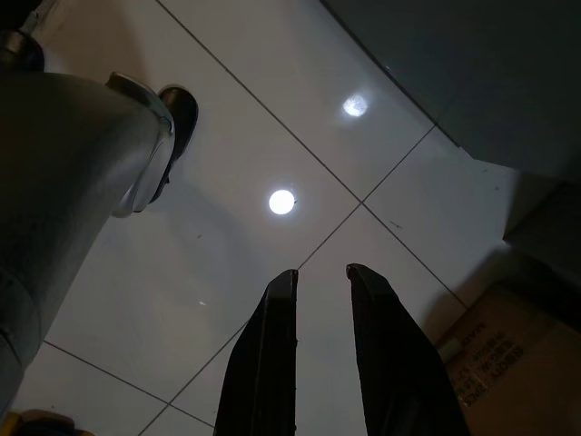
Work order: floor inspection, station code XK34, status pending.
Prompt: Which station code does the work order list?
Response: XK34

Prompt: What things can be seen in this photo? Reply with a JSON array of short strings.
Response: ["white tiled floor", "brown cardboard box", "dark gripper fingers", "large grey rounded object", "dark flat-sided object", "black and yellow object"]

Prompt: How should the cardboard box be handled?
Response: Grip it gently but firmly so that its sides don't get crushed.

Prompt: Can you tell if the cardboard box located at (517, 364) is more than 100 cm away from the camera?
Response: No.

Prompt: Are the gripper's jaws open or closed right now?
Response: Open

